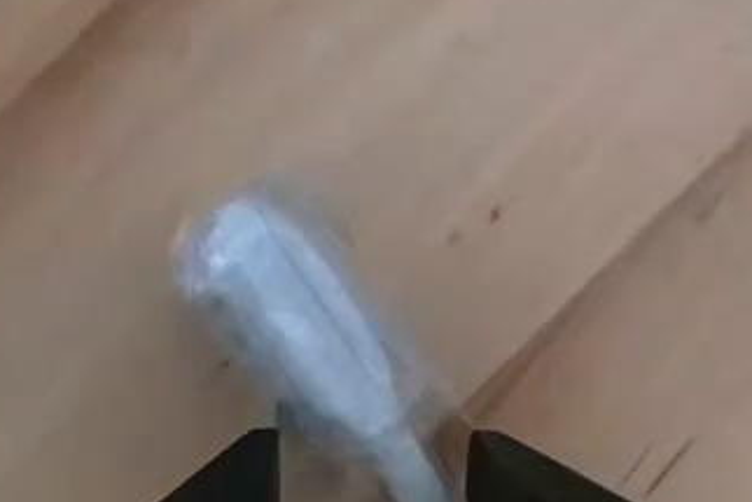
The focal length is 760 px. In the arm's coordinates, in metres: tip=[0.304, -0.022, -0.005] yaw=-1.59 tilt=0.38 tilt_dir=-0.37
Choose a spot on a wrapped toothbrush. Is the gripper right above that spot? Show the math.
Wrapped toothbrush: at (302, 337)
Spot straight below the gripper: (376, 467)
Gap right in the picture ≈ -0.011 m
Gap up in the picture ≈ 0.019 m
Picture right, in the arm's axes = (cos(yaw), sin(yaw)) = (cos(-1.59), sin(-1.59)) = (-0.019, -1.000)
Picture up, in the arm's axes = (-sin(yaw), cos(yaw)) = (1.000, -0.019)
Move = gap right × picture right + gap up × picture up = -0.011 × (-0.019, -1.000) + 0.019 × (1.000, -0.019) = (0.019, 0.011) m
Target = tip + move = (0.304, -0.022) + (0.019, 0.011) = (0.323, -0.011) m
Distance to move = √(0.019² + 0.011²) = 0.022 m
Lined up (within 0.02 m)? 0.022 ≥ 0.02, so no
